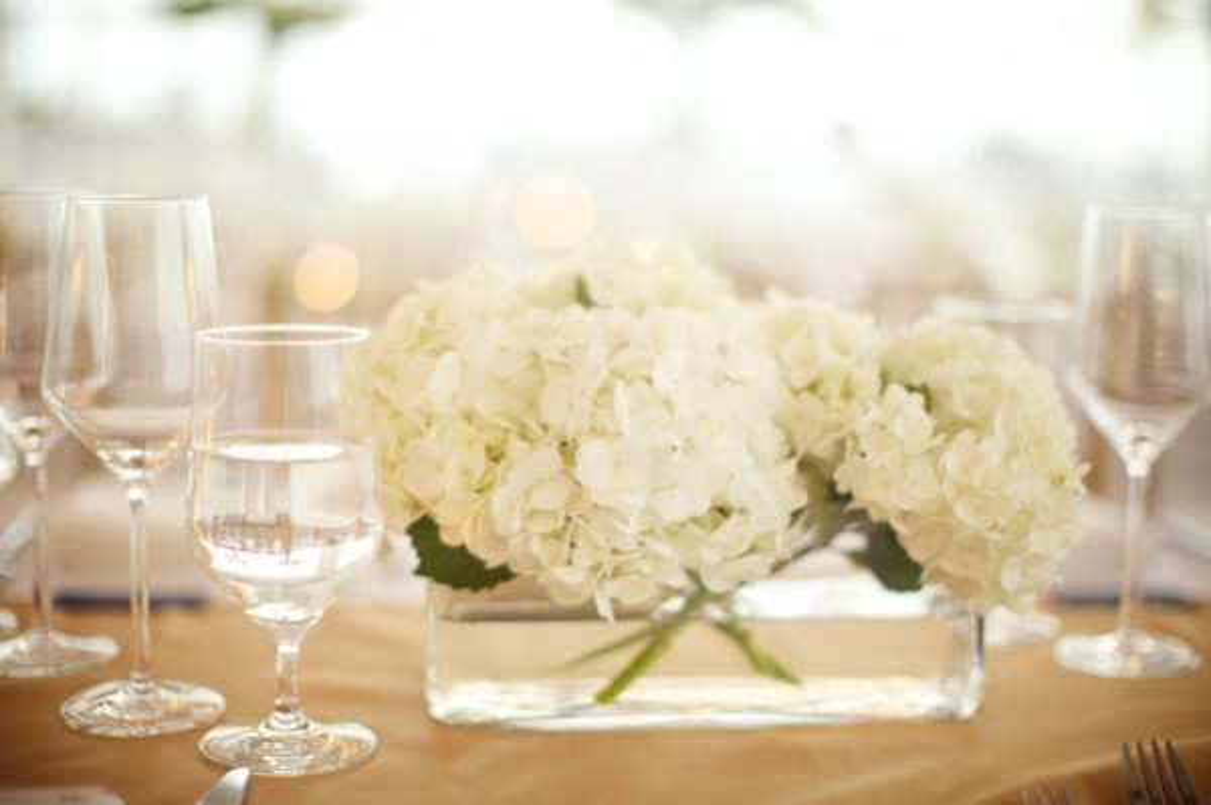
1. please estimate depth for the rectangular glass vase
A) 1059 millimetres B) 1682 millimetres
A
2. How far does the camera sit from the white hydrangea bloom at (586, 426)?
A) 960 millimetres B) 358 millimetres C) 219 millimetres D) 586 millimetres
A
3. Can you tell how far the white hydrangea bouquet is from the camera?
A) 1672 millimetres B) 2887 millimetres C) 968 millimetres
C
